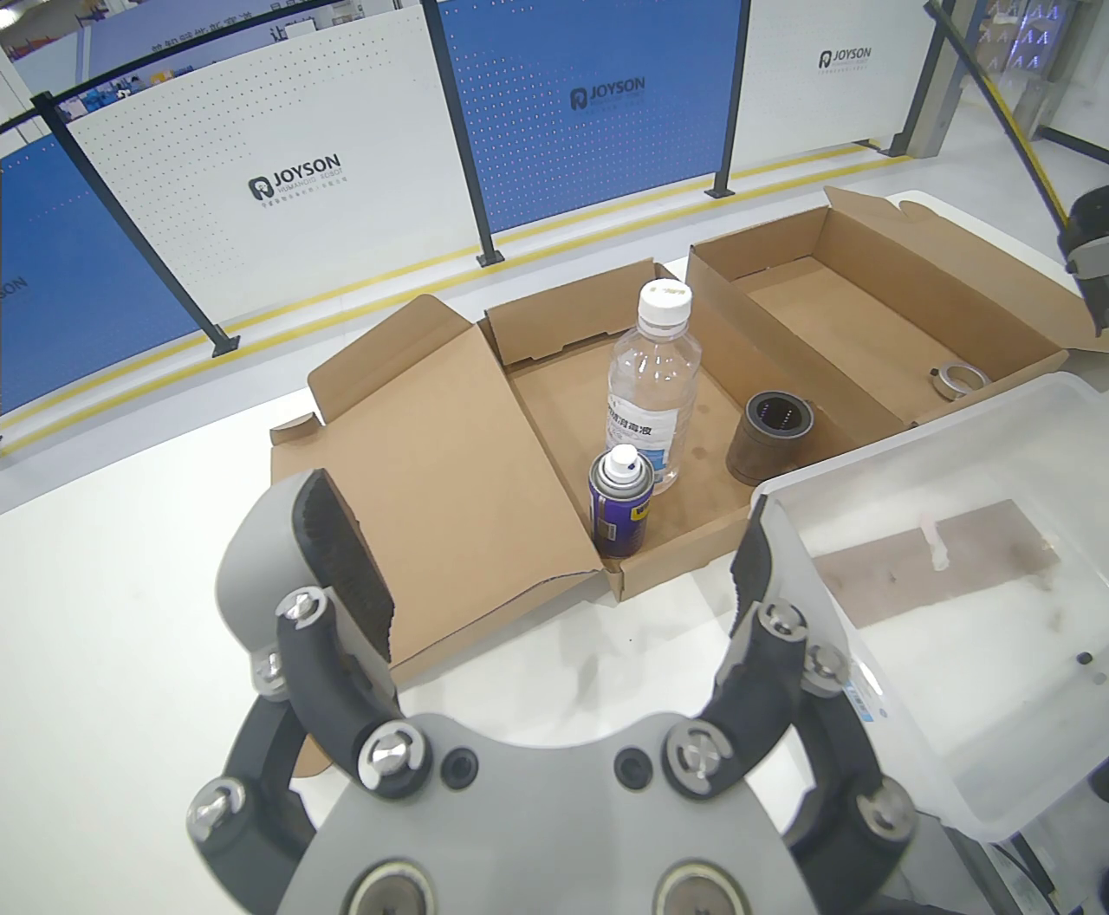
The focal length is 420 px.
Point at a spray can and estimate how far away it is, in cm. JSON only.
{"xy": [619, 502], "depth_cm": 27.0}
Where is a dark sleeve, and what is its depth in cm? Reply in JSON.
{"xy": [771, 434], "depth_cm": 31.2}
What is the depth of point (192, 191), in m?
1.627
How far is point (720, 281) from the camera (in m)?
0.446
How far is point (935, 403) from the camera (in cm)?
39.4
